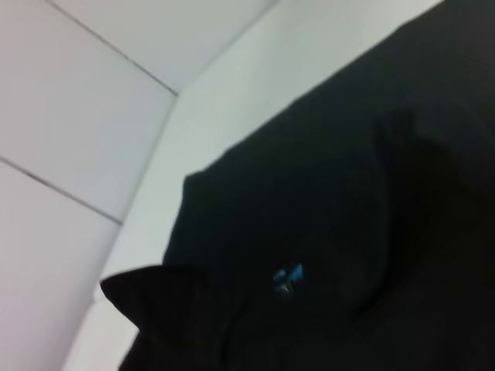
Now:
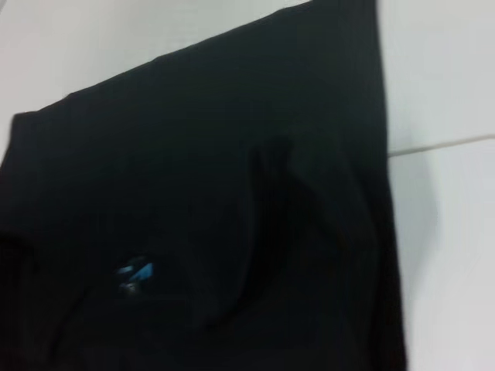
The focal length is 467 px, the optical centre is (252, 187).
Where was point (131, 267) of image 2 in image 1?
[284, 272]
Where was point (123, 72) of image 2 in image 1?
[266, 120]
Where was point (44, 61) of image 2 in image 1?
[205, 133]
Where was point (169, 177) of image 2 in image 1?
[310, 189]
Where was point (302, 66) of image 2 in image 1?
[423, 61]
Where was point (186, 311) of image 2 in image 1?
[336, 299]
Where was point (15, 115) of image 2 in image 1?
[185, 176]
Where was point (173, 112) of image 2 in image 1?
[309, 137]
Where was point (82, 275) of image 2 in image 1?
[243, 287]
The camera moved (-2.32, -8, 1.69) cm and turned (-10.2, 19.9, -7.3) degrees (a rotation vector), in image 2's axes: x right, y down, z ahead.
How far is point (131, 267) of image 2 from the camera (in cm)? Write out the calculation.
Match in image 1: (284, 272)
Lens distortion: small
With the camera's turn undone = (284, 272) rotated by (10.2, -19.9, 7.3) degrees = (113, 182)
Disparity in y = 182 - 267 = -85 px
Pixels from centre = 182 - 187 = -5 px
Depth = (focal length * move down - pixels from centre * move ahead) / disparity = (467 * (-8) - (-5) * 1.69) / (-85) = (-3736 - (-8.45)) / (-85) = -3727.55 / (-85) = 43.9 cm
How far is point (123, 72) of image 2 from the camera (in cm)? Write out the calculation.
Match in image 1: (266, 120)
Lens distortion: small
With the camera's turn undone = (266, 120) rotated by (10.2, -19.9, 7.3) degrees = (111, 17)
Disparity in y = 17 - 72 = -55 px
Pixels from centre = 17 - 187 = -170 px
Depth = (focal length * move down - pixels from centre * move ahead) / disparity = (467 * (-8) - (-170) * 1.69) / (-55) = (-3736 - (-287.3)) / (-55) = -3448.7 / (-55) = 62.7 cm
